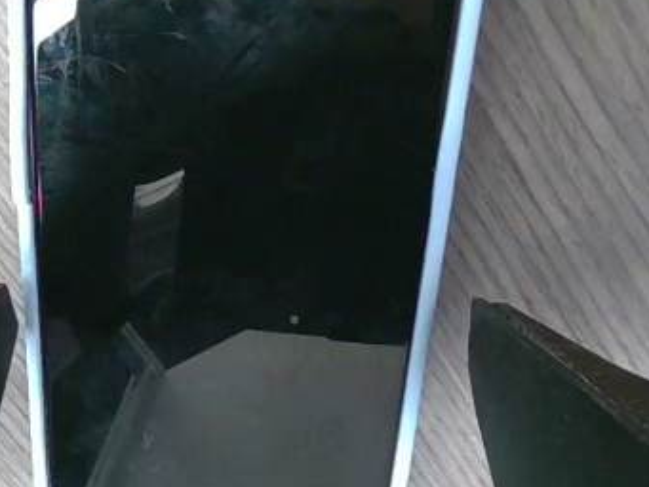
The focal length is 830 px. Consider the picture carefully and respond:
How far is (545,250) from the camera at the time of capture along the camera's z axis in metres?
0.159

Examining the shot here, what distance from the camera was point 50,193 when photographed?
0.142 meters

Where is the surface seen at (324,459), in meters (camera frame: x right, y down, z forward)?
(0.000, 0.042, 0.164)

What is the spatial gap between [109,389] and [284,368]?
0.034 meters

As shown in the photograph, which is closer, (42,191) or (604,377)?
(604,377)

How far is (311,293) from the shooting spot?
15.1 cm

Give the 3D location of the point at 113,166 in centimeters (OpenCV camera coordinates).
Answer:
(-3.7, -1.3, 14.0)

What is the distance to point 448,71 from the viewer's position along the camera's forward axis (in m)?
0.134

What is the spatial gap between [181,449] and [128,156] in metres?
0.061

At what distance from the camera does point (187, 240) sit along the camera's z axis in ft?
0.481

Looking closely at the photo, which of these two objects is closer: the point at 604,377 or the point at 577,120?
the point at 604,377

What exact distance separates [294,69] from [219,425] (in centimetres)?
7.1

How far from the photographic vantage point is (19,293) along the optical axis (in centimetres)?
16.3

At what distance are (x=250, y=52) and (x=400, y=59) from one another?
0.024m

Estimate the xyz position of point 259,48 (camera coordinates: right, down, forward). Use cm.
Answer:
(-1.1, -3.2, 13.3)

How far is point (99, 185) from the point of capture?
0.142 meters

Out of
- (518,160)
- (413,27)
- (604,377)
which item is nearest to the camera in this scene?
(604,377)

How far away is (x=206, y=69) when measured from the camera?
0.441ft

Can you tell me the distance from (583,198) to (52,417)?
110mm

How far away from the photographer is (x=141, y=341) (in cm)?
15.4

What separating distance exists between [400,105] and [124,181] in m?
0.049

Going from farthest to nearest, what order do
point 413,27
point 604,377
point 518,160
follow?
point 518,160 → point 413,27 → point 604,377

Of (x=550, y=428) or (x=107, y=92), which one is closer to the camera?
(x=550, y=428)
